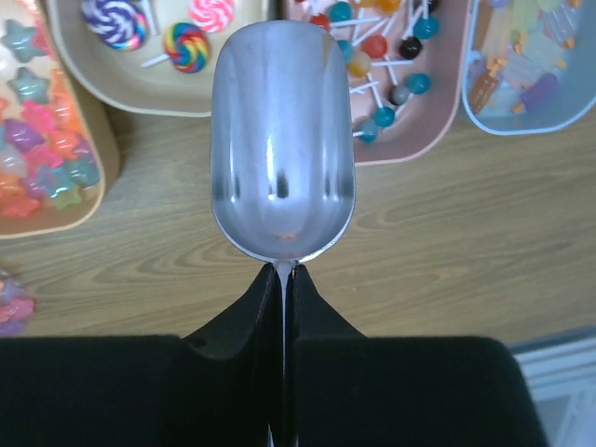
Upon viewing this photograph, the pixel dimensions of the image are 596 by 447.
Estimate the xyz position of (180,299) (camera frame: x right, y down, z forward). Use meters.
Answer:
(-0.102, 0.063, 0.309)

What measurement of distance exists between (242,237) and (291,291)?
31 mm

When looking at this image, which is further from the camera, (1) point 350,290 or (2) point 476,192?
(1) point 350,290

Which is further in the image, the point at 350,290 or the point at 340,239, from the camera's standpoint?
the point at 350,290

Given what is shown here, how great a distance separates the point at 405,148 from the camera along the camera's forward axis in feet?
0.786

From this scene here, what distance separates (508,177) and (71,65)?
1.038ft

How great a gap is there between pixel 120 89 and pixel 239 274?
0.163 m

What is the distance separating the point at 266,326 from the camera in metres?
0.089

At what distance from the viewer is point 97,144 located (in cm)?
20.4

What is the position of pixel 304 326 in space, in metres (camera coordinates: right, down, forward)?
(0.001, 0.023, 0.085)

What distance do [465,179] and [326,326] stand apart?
0.838ft

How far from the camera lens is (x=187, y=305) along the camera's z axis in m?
0.313

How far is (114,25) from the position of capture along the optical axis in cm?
20.0

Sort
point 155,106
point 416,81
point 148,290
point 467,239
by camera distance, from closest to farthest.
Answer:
point 155,106 < point 416,81 < point 148,290 < point 467,239

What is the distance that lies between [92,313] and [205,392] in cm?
30.8

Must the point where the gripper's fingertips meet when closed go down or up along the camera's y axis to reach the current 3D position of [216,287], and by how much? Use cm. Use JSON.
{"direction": "down", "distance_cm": 3.3}

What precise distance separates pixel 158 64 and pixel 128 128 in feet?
0.159

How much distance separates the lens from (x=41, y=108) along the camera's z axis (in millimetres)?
219

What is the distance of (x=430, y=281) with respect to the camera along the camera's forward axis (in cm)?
34.2

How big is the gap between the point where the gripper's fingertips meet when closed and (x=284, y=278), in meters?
0.024

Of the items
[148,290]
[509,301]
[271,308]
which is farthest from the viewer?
[509,301]

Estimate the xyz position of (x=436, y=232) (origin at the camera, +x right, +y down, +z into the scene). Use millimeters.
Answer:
(118, 6, 318)

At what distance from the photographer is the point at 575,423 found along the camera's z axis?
0.494 meters

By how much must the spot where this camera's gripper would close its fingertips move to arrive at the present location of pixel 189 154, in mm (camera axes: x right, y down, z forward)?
(-71, -69, 105)

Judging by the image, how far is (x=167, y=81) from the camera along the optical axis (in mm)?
224

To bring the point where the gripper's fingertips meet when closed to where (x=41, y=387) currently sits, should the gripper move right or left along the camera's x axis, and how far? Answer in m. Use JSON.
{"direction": "left", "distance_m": 0.017}

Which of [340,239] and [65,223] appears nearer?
[65,223]
